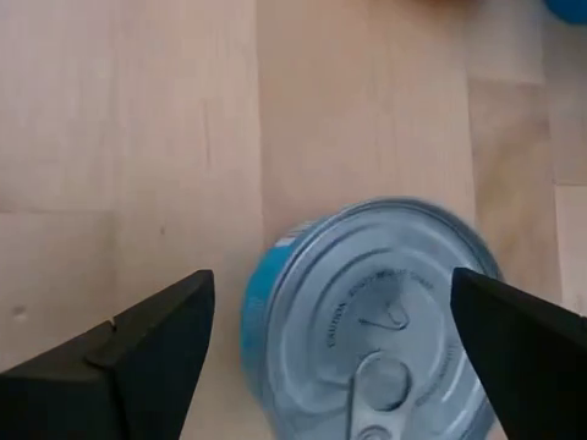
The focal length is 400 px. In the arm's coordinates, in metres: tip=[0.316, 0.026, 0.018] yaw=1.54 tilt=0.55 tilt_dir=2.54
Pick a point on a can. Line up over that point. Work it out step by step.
Can: at (349, 289)
Going straight down, the gripper lands at: (338, 285)
Offset right in the image ~ 0.003 m
Offset up in the image ~ -0.001 m
Image right, in the arm's axes = (cos(yaw), sin(yaw)) = (cos(1.54), sin(1.54)) = (0.031, 1.000)
Image up, in the arm's axes = (-sin(yaw), cos(yaw)) = (-1.000, 0.031)
Move = offset right * image right + offset up * image up = 0.003 * (0.031, 1.000) + (-0.001) * (-1.000, 0.031) = (0.001, 0.003) m
Goal = tip + move = (0.316, 0.026) + (0.001, 0.003) = (0.317, 0.029) m
Length of the move = sqrt(0.001**2 + 0.003**2) = 0.003 m
Lined up to begin with (within 0.02 m)? 0.003 < 0.02, so yes
